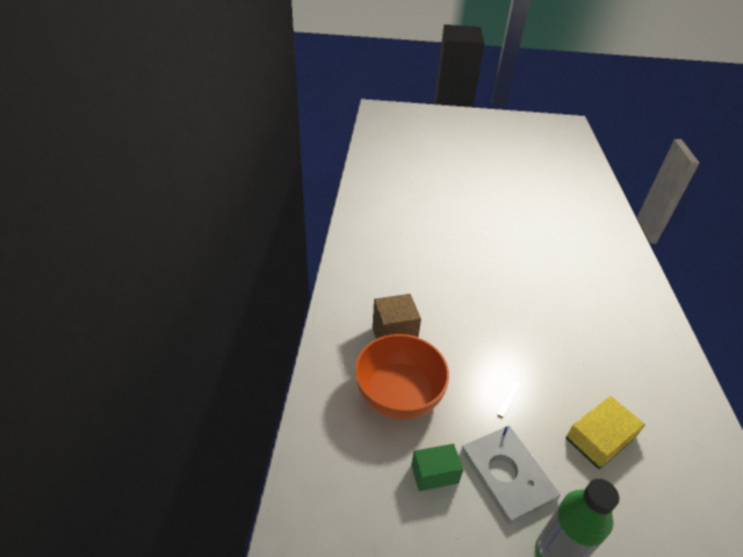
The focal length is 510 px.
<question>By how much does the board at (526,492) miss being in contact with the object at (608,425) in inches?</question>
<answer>3 inches</answer>
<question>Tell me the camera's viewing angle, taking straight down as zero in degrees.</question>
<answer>47 degrees</answer>
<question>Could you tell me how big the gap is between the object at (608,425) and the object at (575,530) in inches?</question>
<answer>4 inches</answer>
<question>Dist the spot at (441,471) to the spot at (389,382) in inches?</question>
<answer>7 inches</answer>
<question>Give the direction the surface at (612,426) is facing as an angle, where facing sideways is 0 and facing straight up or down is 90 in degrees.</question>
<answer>90 degrees</answer>
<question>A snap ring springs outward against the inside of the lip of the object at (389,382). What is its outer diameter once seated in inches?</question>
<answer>5 inches</answer>
